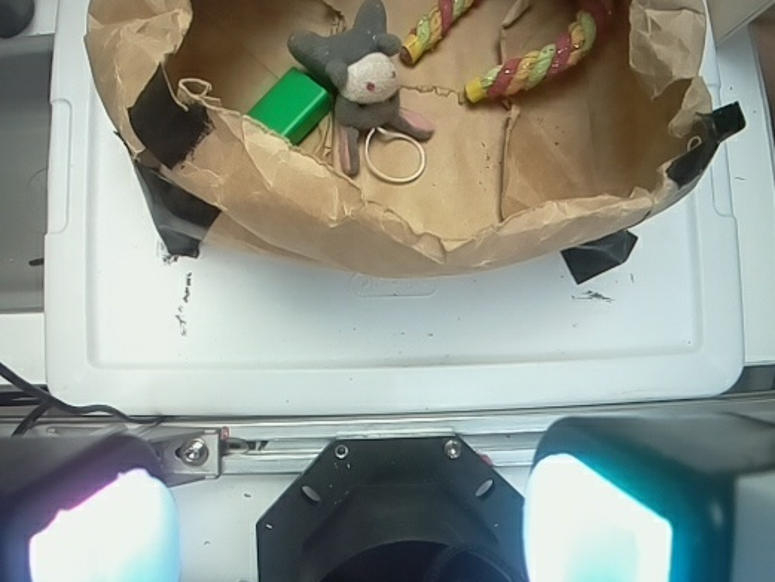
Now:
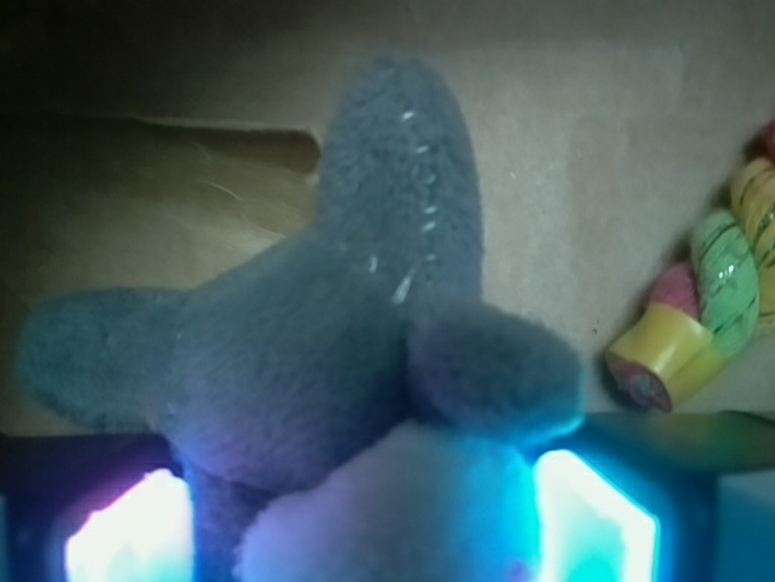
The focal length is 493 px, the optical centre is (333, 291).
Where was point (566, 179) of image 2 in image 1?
[389, 3]
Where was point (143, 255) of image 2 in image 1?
[278, 26]
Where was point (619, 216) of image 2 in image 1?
[403, 12]
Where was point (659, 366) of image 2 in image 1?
[406, 40]
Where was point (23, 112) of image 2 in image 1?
out of view
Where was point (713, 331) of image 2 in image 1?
[417, 30]
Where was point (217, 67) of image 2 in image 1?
out of view
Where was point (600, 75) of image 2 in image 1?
out of view
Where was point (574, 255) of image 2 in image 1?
[391, 22]
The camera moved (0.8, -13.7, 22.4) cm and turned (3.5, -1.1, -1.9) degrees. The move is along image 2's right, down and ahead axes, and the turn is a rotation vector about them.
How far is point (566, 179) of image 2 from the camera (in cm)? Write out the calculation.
Same point in image 1: (389, 3)
Lens distortion: too large to triangulate
Depth ≈ 7.7 cm
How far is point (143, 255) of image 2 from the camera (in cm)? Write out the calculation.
Same point in image 1: (278, 26)
Lens distortion: small
Corrected for the turn = (278, 26) rotated by (-3.5, 1.1, 1.9) degrees = (297, 63)
Shift in y = 63 − 255 = -192 px
Pixels from centre = 63 − 291 = -228 px
Depth = (focal length × move down − pixels from centre × move ahead) / shift = (493 × (-13.7) − (-228) × 22.4) / (-192) = (-6754.1 − (-5107.2)) / (-192) = -1646.9 / (-192) = 8.6 cm
